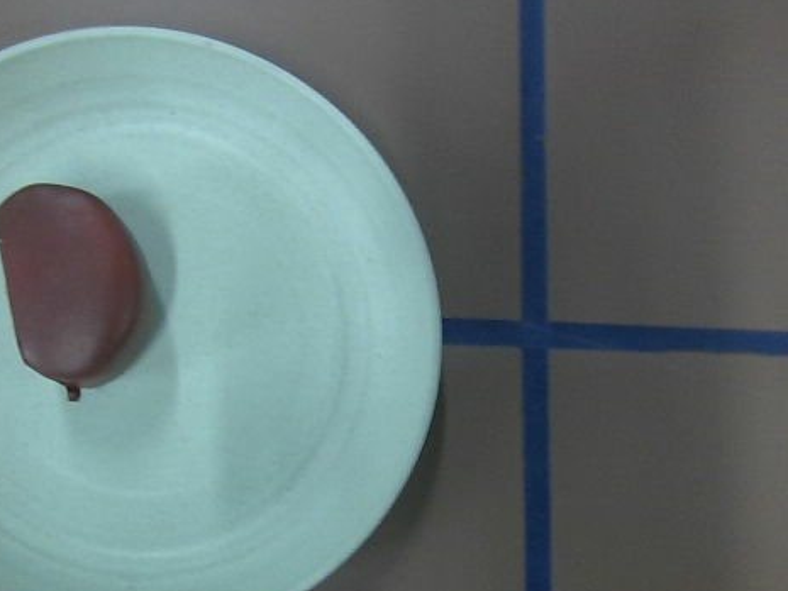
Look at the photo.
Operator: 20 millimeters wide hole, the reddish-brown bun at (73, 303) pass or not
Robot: No
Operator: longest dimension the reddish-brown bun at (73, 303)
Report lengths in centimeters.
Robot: ~6.1 centimeters
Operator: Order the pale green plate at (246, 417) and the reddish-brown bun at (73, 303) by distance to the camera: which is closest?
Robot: The reddish-brown bun
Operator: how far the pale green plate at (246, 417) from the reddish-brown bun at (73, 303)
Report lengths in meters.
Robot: ~0.071 meters
